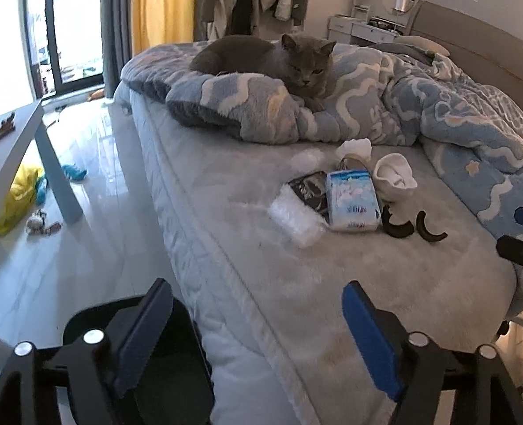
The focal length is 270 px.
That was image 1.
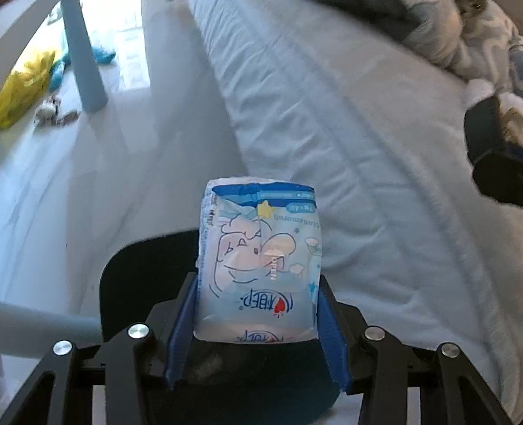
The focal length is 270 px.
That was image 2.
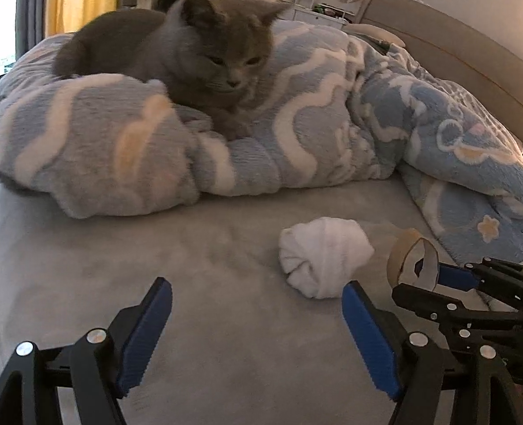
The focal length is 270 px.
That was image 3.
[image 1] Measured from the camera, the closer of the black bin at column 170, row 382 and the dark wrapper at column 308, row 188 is the dark wrapper.
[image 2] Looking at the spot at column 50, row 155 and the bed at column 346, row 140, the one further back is the spot at column 50, row 155.
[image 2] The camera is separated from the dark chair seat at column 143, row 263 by 0.247 meters.
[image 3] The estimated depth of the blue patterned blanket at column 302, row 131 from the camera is 0.246 meters.
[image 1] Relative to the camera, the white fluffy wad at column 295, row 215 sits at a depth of 0.268 meters.
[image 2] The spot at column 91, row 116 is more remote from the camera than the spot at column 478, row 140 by 0.559 meters.
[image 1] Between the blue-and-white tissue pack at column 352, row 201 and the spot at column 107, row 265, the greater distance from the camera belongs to the spot at column 107, row 265.
